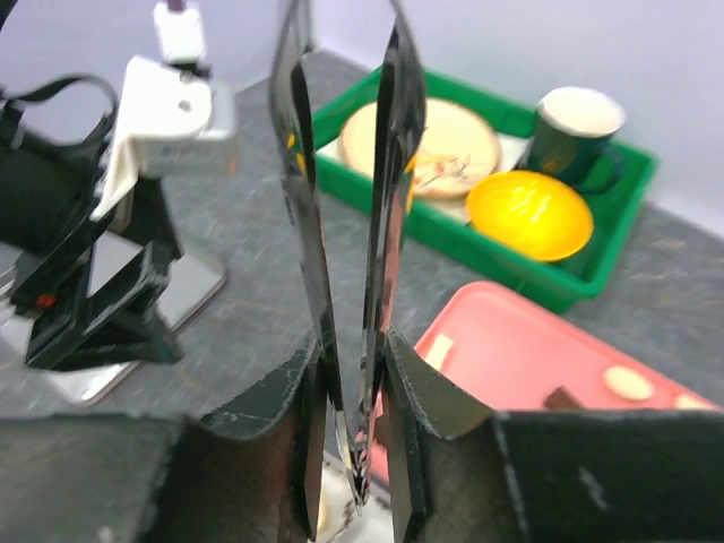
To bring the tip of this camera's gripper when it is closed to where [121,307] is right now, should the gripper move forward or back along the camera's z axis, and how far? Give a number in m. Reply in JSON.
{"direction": "forward", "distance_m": 0.051}

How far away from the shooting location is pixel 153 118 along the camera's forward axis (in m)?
0.178

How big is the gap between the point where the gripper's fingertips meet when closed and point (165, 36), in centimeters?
15.0

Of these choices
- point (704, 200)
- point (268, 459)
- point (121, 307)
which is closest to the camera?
point (268, 459)

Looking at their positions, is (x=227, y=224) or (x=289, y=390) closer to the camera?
(x=289, y=390)

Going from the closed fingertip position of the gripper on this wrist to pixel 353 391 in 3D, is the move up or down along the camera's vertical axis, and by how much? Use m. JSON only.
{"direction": "down", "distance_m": 0.084}

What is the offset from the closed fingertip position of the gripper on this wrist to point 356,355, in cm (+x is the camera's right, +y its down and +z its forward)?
(-0.1, 5.7, 26.2)

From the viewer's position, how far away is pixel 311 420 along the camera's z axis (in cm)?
10.4

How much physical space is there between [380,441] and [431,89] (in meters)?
0.473

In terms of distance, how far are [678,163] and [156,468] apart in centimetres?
65.3

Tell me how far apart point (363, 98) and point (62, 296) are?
0.472 m

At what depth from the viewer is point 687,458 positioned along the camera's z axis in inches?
1.24

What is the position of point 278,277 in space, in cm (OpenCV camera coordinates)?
(-8.5, 0.5, 46.2)

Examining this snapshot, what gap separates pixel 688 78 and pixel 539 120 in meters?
0.169

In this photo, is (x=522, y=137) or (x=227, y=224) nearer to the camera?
(x=227, y=224)

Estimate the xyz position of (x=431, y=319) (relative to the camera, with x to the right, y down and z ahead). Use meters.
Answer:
(0.071, 0.047, 0.437)

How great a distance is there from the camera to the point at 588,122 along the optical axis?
0.462 metres

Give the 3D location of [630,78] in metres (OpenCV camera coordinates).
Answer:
(0.315, -0.226, 0.509)

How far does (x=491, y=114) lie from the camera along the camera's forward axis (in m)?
0.584

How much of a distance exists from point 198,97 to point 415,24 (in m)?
0.570

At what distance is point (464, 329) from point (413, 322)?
49 mm

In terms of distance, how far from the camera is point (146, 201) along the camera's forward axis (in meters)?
0.289

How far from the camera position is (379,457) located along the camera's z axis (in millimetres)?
351

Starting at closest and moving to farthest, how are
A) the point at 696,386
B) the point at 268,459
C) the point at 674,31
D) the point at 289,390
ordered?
the point at 268,459 → the point at 289,390 → the point at 696,386 → the point at 674,31

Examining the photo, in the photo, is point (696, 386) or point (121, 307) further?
point (696, 386)

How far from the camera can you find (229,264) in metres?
0.472

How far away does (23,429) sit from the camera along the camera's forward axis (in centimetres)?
3.3
